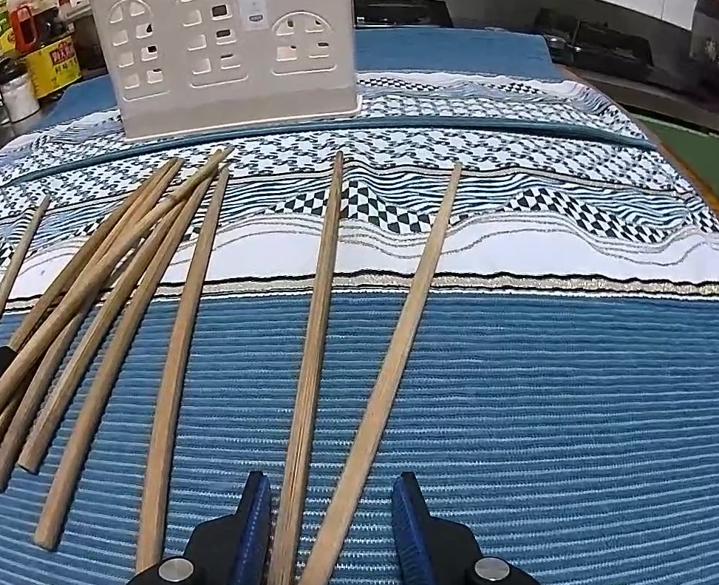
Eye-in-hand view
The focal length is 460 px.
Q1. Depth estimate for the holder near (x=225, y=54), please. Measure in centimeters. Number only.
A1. 28.0

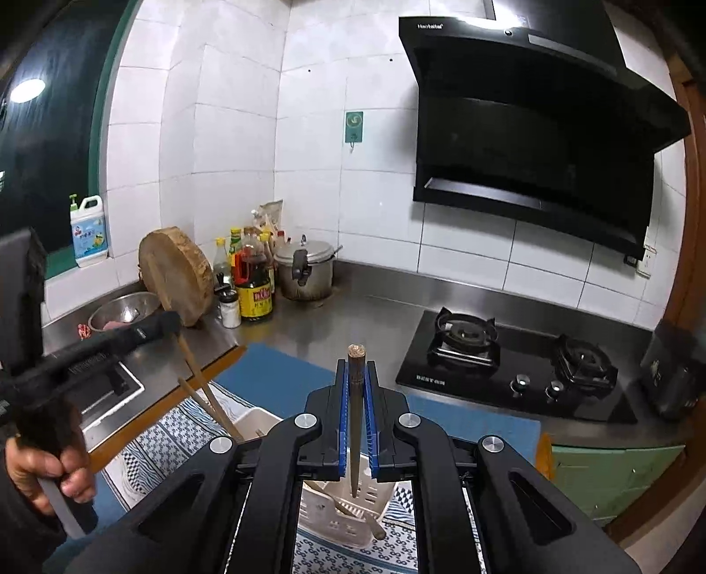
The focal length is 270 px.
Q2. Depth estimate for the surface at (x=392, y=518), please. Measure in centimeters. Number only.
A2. 28.9

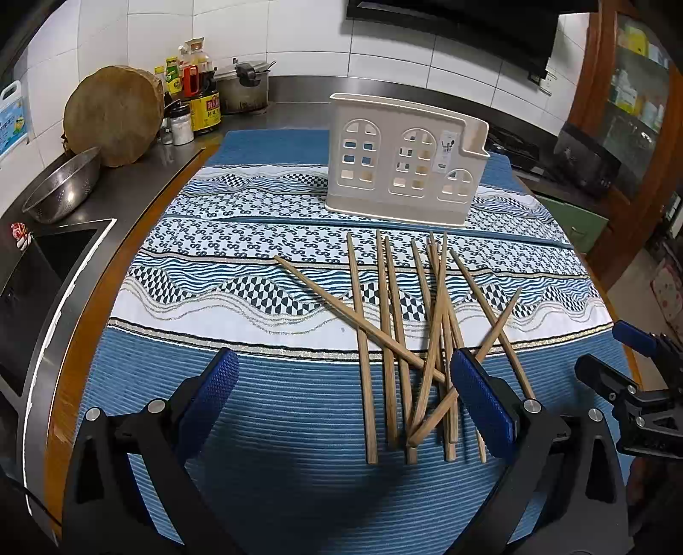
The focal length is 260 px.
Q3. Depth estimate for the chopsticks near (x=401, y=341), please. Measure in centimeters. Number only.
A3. 21.5

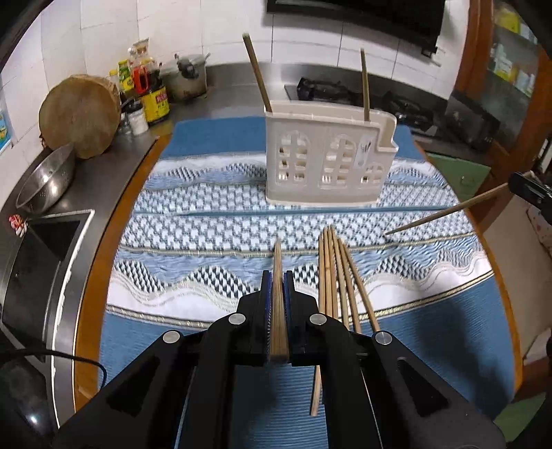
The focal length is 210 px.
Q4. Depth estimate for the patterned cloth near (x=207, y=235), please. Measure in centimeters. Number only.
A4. 28.9

